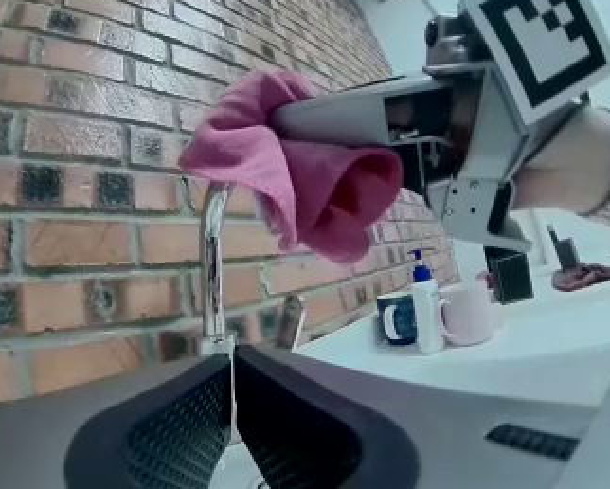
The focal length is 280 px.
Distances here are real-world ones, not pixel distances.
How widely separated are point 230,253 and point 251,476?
0.882 feet

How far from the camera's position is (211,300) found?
0.856ft

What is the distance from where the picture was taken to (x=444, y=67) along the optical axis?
12.6cm

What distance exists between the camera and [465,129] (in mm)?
130

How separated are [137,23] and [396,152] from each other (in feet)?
1.451

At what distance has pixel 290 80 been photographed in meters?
0.165

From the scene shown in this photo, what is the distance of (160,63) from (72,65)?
0.134 meters

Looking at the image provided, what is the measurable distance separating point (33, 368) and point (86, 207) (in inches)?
6.73

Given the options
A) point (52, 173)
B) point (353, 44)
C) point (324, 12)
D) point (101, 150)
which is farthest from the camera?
point (353, 44)

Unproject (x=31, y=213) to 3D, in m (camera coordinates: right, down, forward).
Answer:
(-0.258, -0.024, 0.192)

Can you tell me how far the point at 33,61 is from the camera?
0.628ft

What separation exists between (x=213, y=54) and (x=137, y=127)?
241 mm

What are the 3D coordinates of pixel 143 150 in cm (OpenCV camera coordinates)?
(-19.6, -11.5, 29.9)

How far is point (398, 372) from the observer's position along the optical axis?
436mm

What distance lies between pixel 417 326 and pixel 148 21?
677 mm

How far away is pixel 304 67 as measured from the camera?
2.188 ft

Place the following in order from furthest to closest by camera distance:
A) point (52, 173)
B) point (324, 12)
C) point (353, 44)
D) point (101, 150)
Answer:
point (353, 44) > point (324, 12) > point (101, 150) > point (52, 173)

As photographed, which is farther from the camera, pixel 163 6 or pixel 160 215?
pixel 163 6

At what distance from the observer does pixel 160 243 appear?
0.987ft

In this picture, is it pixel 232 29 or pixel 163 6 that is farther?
pixel 232 29

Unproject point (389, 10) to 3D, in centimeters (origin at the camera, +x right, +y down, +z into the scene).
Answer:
(59.1, -138.0, 143.3)

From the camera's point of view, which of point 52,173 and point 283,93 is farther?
point 52,173

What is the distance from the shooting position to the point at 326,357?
1.555 feet
